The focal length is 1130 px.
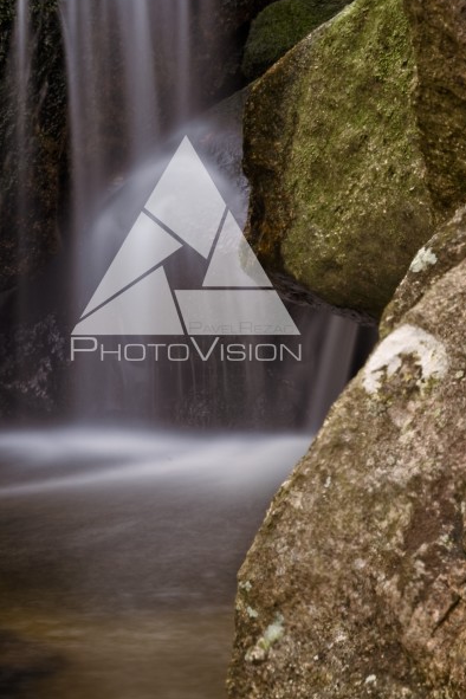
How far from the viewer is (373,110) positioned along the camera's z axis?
14.6 feet

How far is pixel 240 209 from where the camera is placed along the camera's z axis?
6.94 m

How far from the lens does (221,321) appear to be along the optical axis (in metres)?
6.90

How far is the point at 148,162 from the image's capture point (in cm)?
751

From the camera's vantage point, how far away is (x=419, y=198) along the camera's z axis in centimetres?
407

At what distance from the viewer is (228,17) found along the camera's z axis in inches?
303

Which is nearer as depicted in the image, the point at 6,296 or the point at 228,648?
the point at 228,648

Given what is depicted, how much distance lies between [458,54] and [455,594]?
54.0 inches

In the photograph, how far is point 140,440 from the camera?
284 inches

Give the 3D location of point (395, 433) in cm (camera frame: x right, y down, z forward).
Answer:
(31, 16, 219)

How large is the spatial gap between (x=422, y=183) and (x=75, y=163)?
3365 millimetres

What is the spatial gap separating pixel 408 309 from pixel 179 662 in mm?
1774

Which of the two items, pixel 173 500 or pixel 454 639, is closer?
pixel 454 639

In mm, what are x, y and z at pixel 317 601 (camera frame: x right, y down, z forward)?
(156, 464, 2159)

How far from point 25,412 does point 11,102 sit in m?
2.44

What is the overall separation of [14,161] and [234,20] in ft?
7.29

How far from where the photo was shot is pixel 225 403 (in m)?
7.10

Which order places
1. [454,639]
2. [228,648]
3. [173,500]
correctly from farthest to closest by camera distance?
[173,500]
[228,648]
[454,639]

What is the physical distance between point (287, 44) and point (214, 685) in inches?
194

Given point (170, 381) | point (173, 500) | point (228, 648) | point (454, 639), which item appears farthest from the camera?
point (170, 381)

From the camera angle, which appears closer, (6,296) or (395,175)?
(395,175)

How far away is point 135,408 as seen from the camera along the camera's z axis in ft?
24.5

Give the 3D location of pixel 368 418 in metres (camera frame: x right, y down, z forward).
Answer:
(0.26, 0.13, 2.25)
